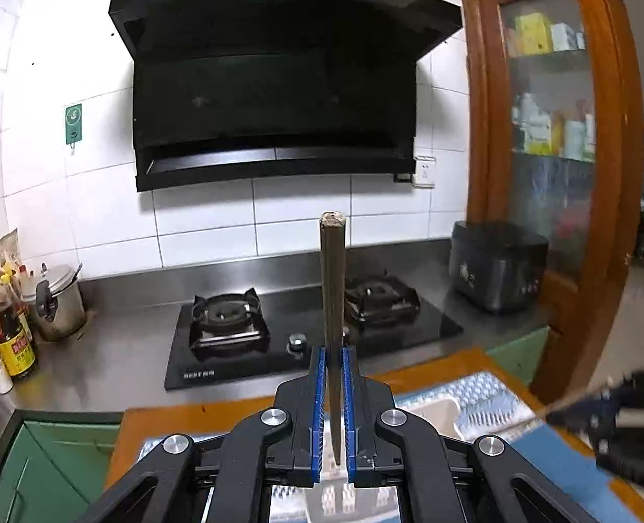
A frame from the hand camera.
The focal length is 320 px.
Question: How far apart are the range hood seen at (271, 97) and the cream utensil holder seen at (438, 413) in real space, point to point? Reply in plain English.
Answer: 86.6 cm

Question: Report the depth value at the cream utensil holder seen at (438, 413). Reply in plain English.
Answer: It's about 33.0 cm away.

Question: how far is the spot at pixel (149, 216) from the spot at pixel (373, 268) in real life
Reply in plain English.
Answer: Close to 80.4 cm.

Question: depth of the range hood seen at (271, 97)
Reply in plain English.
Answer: It's 81.9 cm away.

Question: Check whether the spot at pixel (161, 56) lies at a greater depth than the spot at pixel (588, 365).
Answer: no

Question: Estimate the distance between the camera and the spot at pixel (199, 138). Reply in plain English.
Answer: Estimated at 80.2 cm.

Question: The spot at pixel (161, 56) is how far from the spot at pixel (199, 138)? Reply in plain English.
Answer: It's about 29.1 cm.

